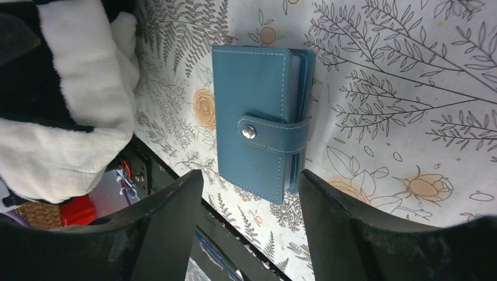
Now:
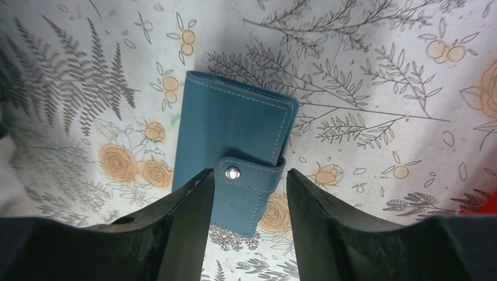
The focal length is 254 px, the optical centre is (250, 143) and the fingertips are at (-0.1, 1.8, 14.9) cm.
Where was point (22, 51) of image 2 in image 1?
out of view
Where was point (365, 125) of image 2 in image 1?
out of view
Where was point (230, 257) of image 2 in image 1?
[283, 234]
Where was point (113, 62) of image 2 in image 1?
[221, 6]
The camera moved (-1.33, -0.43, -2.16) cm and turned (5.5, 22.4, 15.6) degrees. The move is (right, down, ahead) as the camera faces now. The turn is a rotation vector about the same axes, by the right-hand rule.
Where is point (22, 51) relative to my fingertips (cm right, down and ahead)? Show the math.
Same point in image 1: out of view, so can't triangulate
Depth ≈ 21.3 cm
Right of the camera ≈ -19.4 cm
Down from the camera ≈ -7.8 cm
Offset = (right, down, depth) − fingertips = (-19.4, -7.8, 21.3) − (-0.1, 1.8, 14.9) = (-19.3, -9.6, 6.4) cm
Would closing now pinch that exact spot? no
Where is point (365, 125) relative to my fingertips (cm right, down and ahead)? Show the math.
Same point in image 1: out of view, so can't triangulate
Depth ≈ 16.3 cm
Right of the camera = (x − centre x) × depth ÷ focal length = (365 − 250) × 16.3 ÷ 254 = 7.4 cm
Down from the camera = (y − centre y) × depth ÷ focal length = (125 − 143) × 16.3 ÷ 254 = -1.2 cm
Offset = (right, down, depth) − fingertips = (7.4, -1.2, 16.3) − (-0.1, 1.8, 14.9) = (7.5, -3.0, 1.4) cm
Would closing now pinch that exact spot? no
